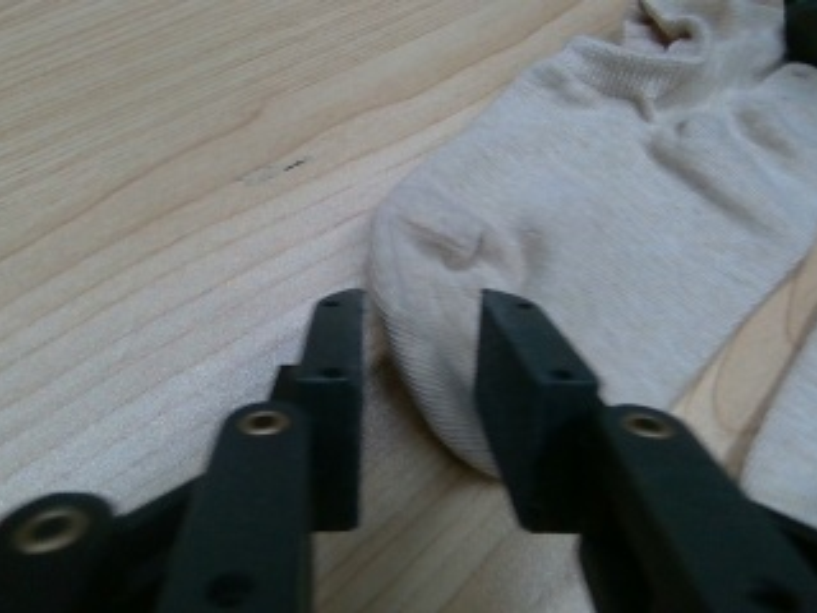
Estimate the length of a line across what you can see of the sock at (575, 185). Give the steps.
Real size ≈ 8.3 cm
Edge pixels: (498, 99), (719, 347)
Size in the image = √((719 − 498)² + (347 − 99)²) = 332 px
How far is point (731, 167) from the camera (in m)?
0.132
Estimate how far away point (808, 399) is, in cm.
11.6
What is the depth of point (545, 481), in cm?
7.4
